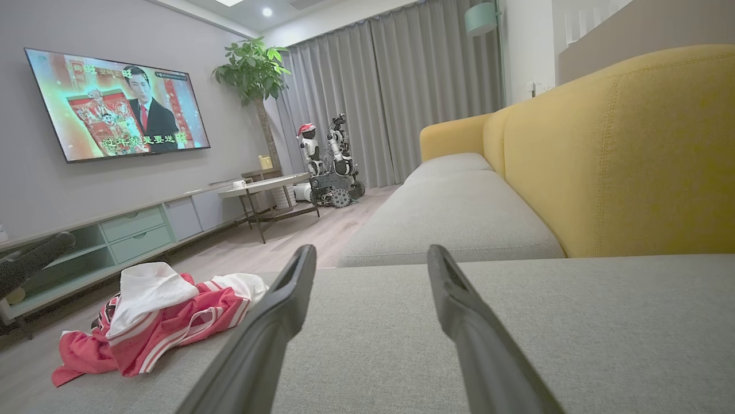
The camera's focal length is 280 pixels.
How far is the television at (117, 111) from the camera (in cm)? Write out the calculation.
Actual size ≈ 72.9 cm
Opposite edges: (113, 61), (122, 156)
Apparent size = √((122 - 113)² + (156 - 61)²) = 95 px
Depth = focal length · actual size / apparent size = 280 · 72.9 / 95 = 214.9 cm
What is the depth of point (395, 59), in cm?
341.5
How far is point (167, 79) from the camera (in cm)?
244.6
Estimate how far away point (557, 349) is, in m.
0.28
